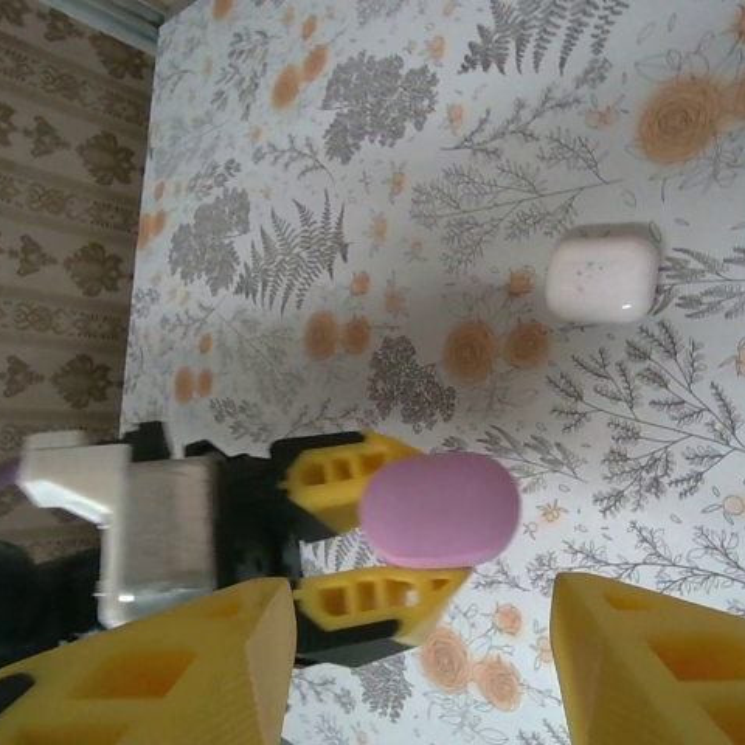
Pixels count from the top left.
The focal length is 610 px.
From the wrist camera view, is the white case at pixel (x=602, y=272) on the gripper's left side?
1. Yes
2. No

2

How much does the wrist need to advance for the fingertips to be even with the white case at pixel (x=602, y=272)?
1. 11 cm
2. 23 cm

2

